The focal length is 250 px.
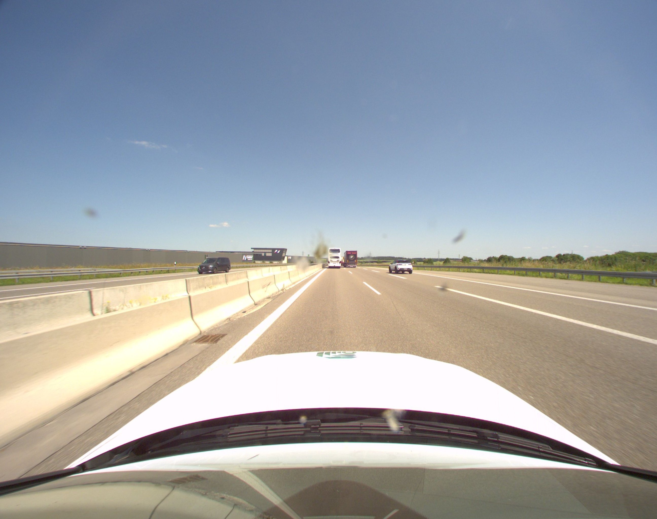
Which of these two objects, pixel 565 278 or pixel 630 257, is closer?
pixel 565 278

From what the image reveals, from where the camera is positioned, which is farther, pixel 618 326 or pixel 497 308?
pixel 497 308

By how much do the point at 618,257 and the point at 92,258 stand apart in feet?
326

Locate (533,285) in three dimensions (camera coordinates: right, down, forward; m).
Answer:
(10.87, 1.49, 13.31)

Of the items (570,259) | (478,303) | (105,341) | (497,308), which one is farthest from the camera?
(570,259)

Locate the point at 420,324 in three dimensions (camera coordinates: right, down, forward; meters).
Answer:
(2.03, 1.53, 5.73)

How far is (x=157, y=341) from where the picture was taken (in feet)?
13.3

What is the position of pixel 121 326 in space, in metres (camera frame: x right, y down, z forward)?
(-3.00, 0.95, 3.49)

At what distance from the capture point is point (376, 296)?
33.5ft

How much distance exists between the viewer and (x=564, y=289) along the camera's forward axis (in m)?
11.8

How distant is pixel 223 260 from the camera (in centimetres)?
3190

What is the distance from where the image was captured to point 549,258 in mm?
22545

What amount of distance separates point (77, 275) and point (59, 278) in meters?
2.83

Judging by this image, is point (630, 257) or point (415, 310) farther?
point (630, 257)

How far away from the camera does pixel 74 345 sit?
2833mm

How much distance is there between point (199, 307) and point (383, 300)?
6.13 m

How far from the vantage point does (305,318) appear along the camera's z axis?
6391 mm

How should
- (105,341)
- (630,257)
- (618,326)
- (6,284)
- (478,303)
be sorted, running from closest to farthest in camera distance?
1. (105,341)
2. (618,326)
3. (478,303)
4. (6,284)
5. (630,257)

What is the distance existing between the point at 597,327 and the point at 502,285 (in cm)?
885

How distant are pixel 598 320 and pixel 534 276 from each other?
16782 millimetres

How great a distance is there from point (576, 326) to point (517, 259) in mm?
32577

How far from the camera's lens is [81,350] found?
2.90 meters

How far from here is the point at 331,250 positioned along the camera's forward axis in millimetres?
47023
